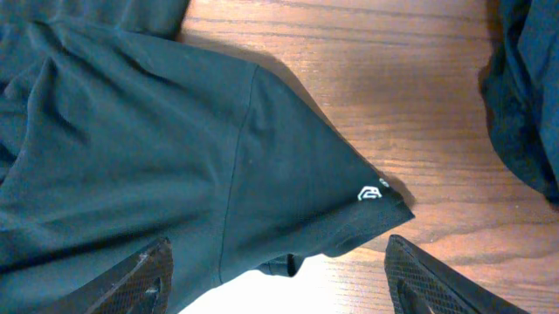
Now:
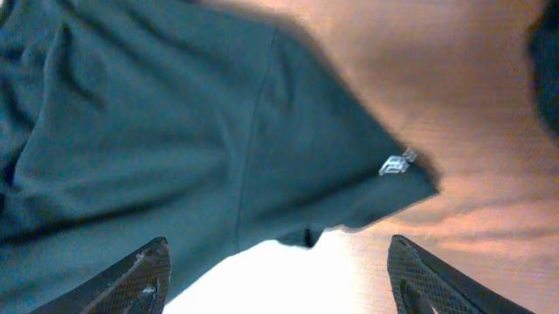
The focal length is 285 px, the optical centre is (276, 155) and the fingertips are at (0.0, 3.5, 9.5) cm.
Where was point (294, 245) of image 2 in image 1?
[276, 274]
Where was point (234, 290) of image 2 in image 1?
out of view
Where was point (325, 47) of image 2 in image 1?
[302, 83]
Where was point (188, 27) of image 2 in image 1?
[172, 63]
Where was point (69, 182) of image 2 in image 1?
[47, 216]
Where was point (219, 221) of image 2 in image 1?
[203, 251]
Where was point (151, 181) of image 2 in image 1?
[134, 213]
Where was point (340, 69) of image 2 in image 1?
[316, 103]
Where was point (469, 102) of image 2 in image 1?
[434, 135]
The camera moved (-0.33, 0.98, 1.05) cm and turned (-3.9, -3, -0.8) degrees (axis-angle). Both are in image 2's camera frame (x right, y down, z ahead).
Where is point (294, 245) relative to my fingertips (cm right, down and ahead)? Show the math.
In image 1: (276, 274)
Lens distortion: small
Corrected for the turn = (276, 274) rotated by (3.9, 3, 0.8) degrees = (289, 252)
Disparity in y = 252 - 245 = 7 px, too small to triangulate
Depth: about 23.7 cm
Right of the camera = (x - centre x) * depth / focal length = (294 - 276) * 23.7 / 285 = 1.5 cm
Down from the camera = (y - centre y) * depth / focal length = (245 - 155) * 23.7 / 285 = 7.5 cm
Offset = (right, down, depth) - fingertips = (1.5, 7.5, 23.7) - (0.0, 3.5, 9.5) = (1.5, 4.0, 14.2) cm
Between the fingers? no
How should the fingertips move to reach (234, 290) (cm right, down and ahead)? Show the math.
In image 1: out of view, so can't triangulate
Depth: about 24.6 cm
Right of the camera: about -3.7 cm
Down from the camera: about 11.8 cm
Offset = (right, down, depth) - fingertips = (-3.7, 11.8, 24.6) - (0.0, 3.5, 9.5) = (-3.7, 8.3, 15.1) cm
Between the fingers? no
